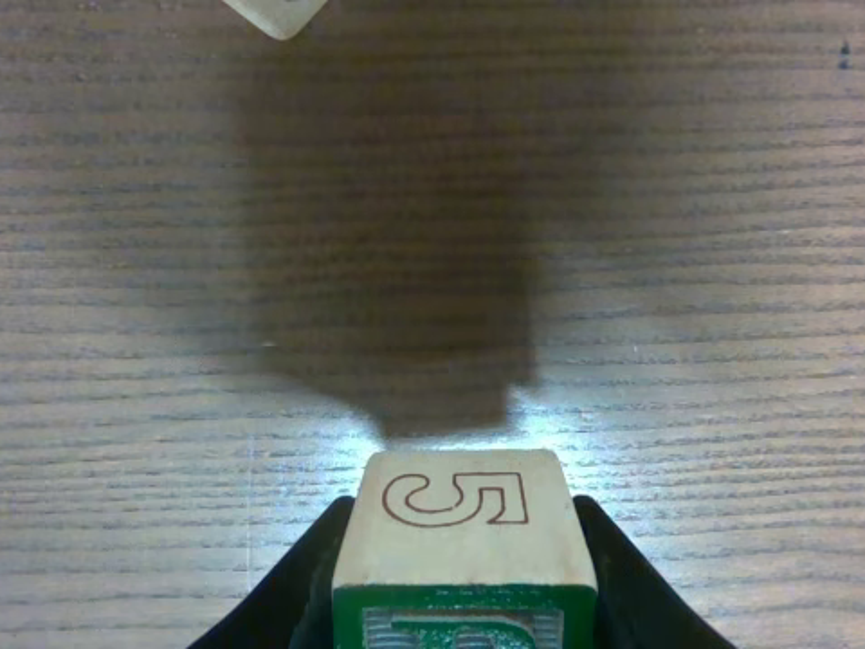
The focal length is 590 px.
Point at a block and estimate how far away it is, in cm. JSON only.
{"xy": [462, 575], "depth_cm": 6.9}
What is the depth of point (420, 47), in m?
0.099
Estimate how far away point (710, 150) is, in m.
0.106
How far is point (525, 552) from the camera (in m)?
0.073
